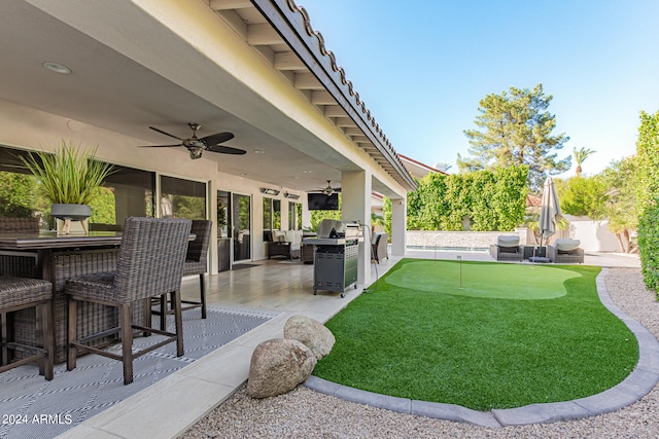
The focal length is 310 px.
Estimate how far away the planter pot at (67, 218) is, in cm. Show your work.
Edges: (50, 214), (90, 214)
Real size ~ 32.8 cm
Size in pixels = 90 - 50 = 40 px
Distance from the camera = focal length * real size / size in pixels = 310 * 32.8 / 40 = 254.2 cm
